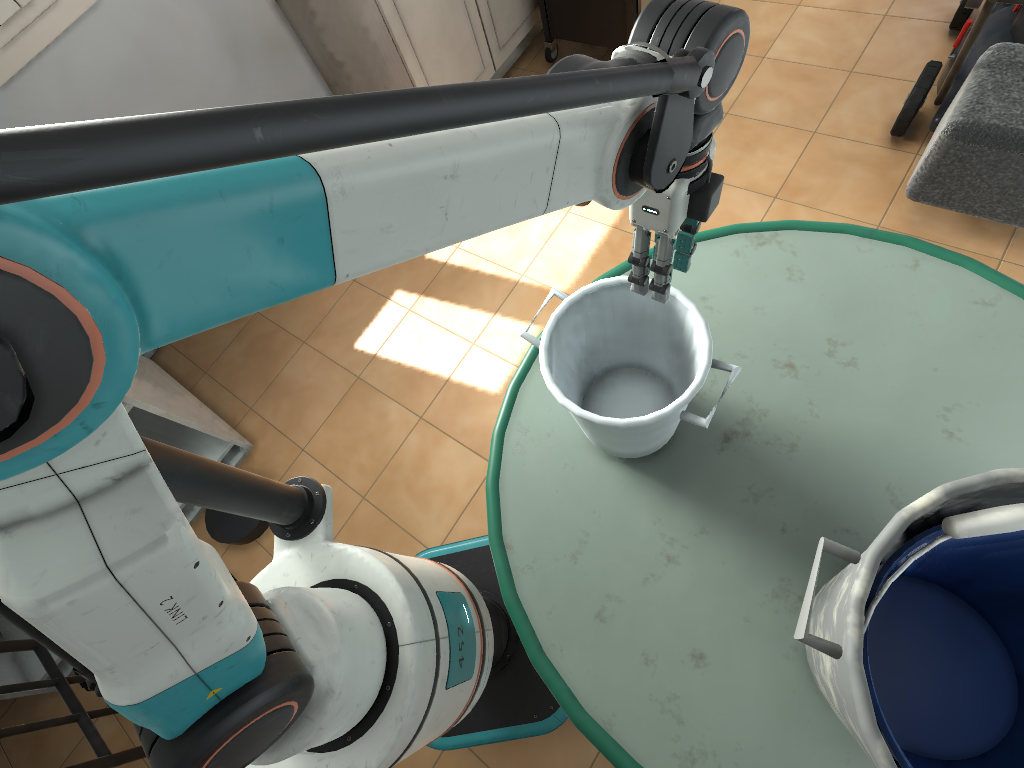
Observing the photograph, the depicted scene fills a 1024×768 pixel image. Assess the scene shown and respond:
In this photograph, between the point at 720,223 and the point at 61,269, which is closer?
the point at 61,269

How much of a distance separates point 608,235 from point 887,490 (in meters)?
1.38

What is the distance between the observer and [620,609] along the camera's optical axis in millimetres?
734

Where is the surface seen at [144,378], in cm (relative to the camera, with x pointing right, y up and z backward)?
(-133.1, 2.0, -177.1)

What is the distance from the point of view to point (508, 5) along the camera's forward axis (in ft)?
6.98

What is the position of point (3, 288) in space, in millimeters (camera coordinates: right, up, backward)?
(-147, 28, -142)

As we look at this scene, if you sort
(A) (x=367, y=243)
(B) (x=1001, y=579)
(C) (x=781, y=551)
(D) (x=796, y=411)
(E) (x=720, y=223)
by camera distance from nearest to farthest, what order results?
(A) (x=367, y=243) < (B) (x=1001, y=579) < (C) (x=781, y=551) < (D) (x=796, y=411) < (E) (x=720, y=223)

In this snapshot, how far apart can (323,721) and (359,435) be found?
4.487 feet

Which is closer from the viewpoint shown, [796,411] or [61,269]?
[61,269]

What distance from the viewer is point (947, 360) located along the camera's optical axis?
760 millimetres

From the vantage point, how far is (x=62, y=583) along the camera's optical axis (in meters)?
0.23

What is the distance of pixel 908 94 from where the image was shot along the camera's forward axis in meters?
1.64

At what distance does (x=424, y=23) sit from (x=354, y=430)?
1544mm

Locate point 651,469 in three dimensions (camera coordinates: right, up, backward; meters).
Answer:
(0.229, -0.140, -0.803)

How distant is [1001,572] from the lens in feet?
1.76

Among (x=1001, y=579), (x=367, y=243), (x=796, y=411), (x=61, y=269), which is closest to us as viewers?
(x=61, y=269)

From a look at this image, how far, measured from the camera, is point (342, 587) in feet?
2.07

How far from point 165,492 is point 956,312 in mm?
1055

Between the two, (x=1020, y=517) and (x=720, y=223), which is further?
(x=720, y=223)

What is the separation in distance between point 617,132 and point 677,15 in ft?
0.40

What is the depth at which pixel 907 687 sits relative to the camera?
1.993 feet

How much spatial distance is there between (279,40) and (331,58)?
0.704ft

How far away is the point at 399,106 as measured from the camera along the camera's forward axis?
0.17m
